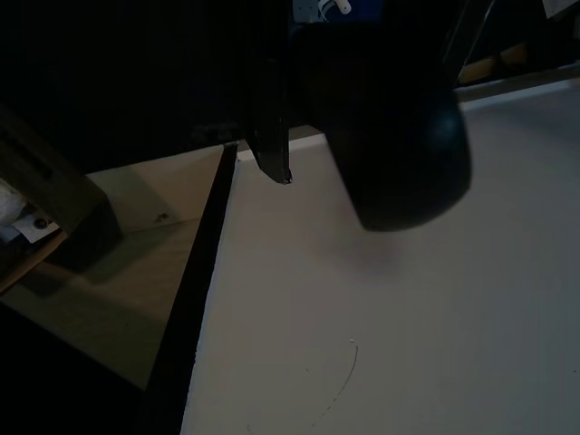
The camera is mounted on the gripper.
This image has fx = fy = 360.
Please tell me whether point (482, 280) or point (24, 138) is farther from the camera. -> Point (24, 138)
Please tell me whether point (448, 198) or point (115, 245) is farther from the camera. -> Point (115, 245)
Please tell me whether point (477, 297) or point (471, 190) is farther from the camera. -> Point (471, 190)
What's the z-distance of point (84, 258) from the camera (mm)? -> Roughly 863 millimeters
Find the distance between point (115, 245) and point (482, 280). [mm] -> Roughly 798 millimeters
